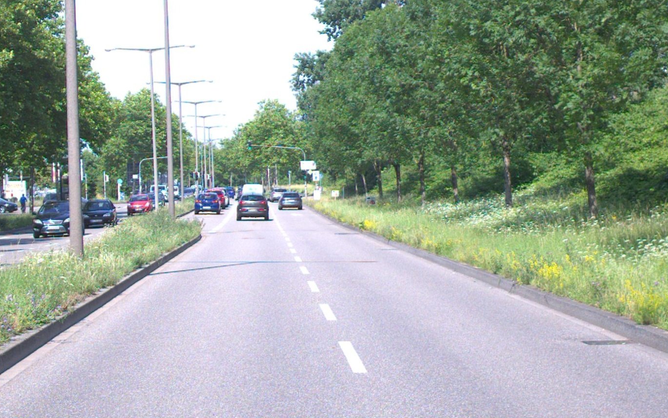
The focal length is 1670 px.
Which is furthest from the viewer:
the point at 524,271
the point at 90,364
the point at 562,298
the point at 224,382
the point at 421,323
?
the point at 524,271

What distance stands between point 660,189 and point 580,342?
28.9 metres

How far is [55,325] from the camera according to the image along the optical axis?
662 inches

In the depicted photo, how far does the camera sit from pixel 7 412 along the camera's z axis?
11.4m

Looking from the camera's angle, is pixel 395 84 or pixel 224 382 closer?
pixel 224 382

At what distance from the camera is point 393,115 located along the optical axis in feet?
228

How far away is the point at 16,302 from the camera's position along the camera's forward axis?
59.6 ft

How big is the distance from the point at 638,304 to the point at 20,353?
7.41 metres

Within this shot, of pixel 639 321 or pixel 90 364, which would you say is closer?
pixel 90 364

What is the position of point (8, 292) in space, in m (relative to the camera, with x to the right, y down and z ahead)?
(-3.56, 0.90, 18.16)

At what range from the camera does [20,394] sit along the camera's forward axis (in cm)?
1244

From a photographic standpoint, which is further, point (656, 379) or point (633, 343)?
point (633, 343)

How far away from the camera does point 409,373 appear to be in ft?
46.2

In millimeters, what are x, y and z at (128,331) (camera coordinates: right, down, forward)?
(-2228, 1319, 18052)

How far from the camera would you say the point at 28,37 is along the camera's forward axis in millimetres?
77788

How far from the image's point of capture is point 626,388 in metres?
13.2

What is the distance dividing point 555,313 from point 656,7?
959cm

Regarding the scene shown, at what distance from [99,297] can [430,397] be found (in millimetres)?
9590

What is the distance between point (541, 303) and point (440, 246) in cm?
1816

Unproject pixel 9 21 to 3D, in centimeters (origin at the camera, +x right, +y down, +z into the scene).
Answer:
(-1495, -861, 7663)

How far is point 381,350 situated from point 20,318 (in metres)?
3.47

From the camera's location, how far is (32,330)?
1608 centimetres

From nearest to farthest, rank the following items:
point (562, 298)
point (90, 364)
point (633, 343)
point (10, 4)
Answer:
point (90, 364), point (633, 343), point (562, 298), point (10, 4)
